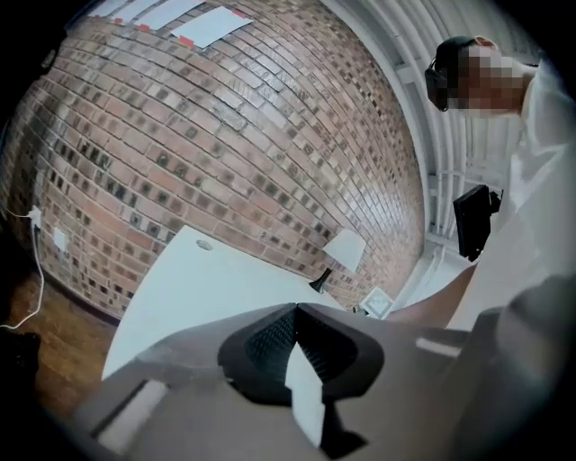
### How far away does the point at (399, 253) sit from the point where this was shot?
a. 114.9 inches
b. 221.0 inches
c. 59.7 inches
c. 59.7 inches

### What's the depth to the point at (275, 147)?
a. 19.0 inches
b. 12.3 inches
a. 19.0 inches

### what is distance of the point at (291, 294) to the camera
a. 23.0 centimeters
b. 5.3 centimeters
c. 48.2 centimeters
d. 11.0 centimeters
c. 48.2 centimeters

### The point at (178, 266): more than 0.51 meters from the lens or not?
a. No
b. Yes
a. No

